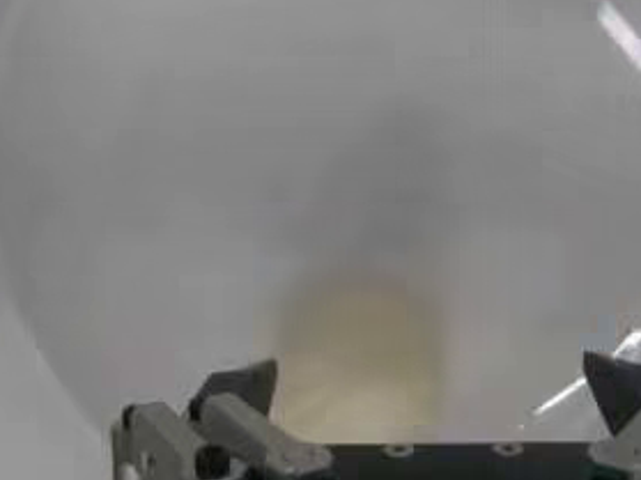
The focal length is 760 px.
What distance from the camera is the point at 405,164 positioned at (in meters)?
0.345

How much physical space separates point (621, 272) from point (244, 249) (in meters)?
0.186

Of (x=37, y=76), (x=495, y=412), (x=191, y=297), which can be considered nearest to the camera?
(x=37, y=76)

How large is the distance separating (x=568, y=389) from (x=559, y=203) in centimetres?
9.4

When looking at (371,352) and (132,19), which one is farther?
(371,352)

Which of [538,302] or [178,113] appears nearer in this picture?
[178,113]

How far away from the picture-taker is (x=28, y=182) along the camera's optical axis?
1.004ft

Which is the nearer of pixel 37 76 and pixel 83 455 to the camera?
pixel 37 76

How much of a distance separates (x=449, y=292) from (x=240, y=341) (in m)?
0.098

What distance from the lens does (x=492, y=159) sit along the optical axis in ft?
1.154

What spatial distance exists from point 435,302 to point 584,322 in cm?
8.0

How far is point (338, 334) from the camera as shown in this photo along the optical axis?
1.135 ft

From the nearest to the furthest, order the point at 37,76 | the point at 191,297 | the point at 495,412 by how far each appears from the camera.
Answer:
1. the point at 37,76
2. the point at 191,297
3. the point at 495,412

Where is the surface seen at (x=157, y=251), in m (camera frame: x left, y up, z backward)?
(0.067, -0.004, -0.326)

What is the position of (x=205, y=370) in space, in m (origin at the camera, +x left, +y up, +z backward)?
(0.048, -0.056, -0.335)

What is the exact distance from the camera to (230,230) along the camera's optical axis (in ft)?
1.089

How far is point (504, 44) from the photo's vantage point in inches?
13.60

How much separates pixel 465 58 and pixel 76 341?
208 mm

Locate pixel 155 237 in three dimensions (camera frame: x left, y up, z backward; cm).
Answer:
(6.8, 0.1, -32.5)

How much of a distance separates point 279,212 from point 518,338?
0.131 m

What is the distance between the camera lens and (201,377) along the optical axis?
1.100 ft

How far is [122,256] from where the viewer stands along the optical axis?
12.69 inches

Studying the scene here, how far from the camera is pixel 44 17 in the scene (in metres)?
0.297
